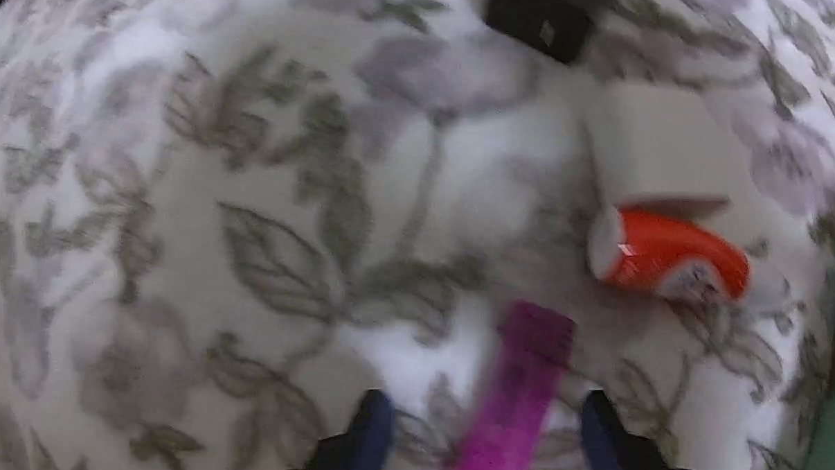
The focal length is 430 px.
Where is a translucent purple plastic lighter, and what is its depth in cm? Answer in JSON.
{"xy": [497, 450], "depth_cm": 11.7}
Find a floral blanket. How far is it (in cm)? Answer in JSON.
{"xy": [243, 169], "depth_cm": 13.2}
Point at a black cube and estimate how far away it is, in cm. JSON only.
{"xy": [547, 0], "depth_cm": 12.2}
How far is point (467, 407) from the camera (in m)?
0.127
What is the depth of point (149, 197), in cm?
12.8
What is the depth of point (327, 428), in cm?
12.3
